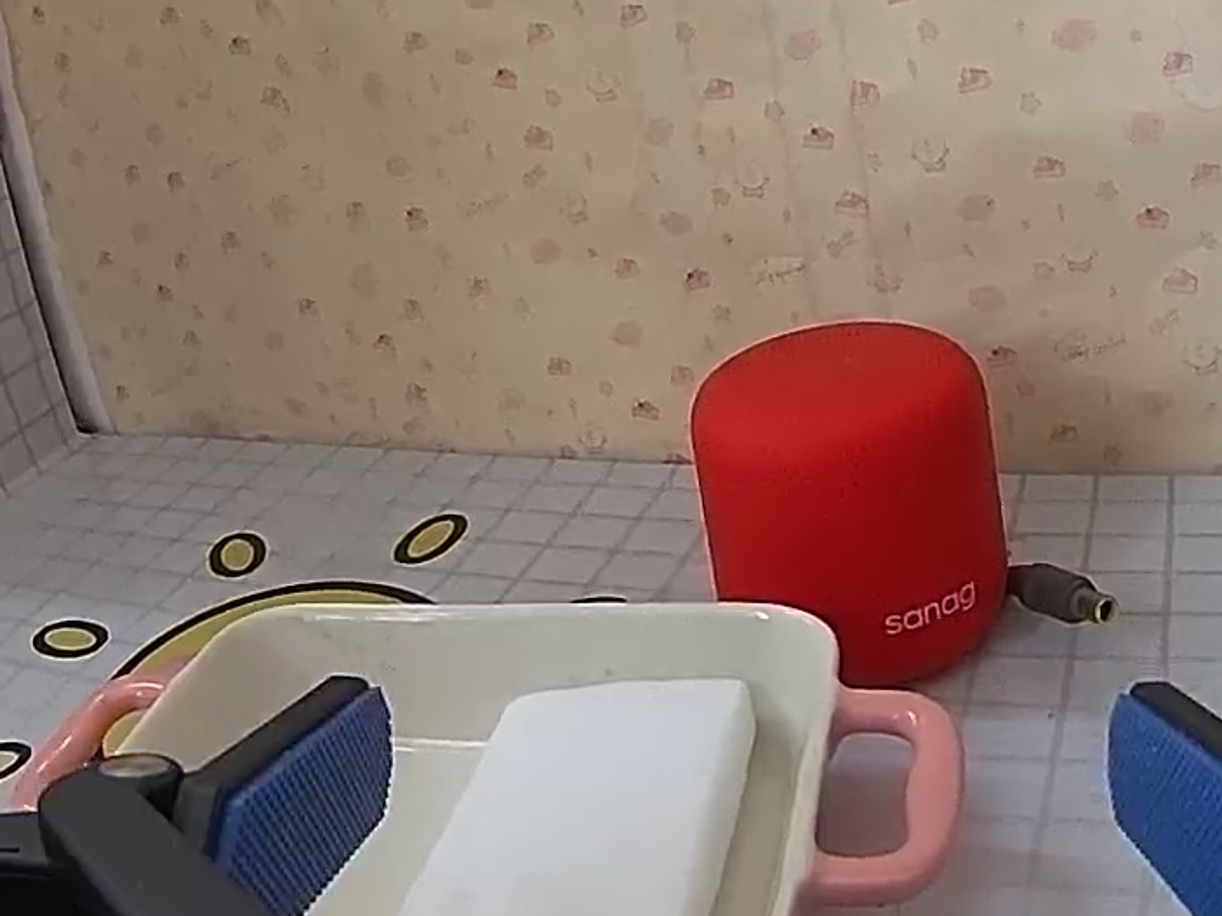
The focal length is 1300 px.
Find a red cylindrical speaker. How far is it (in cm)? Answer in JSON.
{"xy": [845, 451], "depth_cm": 30.0}
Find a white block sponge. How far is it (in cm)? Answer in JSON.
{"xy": [576, 866], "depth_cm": 23.8}
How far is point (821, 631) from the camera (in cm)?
27.6
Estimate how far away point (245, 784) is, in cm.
10.0
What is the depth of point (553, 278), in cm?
45.3
